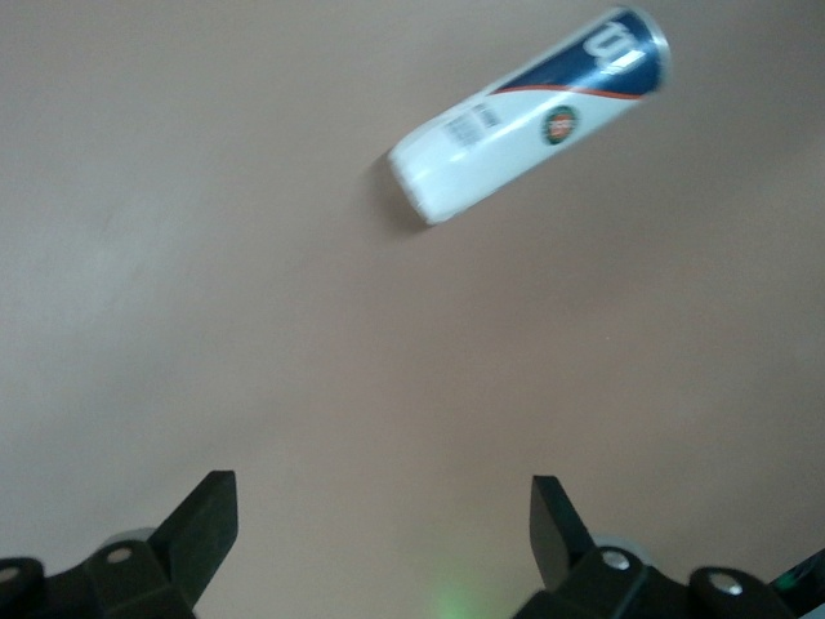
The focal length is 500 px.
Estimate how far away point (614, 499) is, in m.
0.601
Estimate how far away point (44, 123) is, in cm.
37.3
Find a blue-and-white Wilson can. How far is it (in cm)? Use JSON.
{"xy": [594, 76], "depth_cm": 36.5}
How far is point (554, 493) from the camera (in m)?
0.136
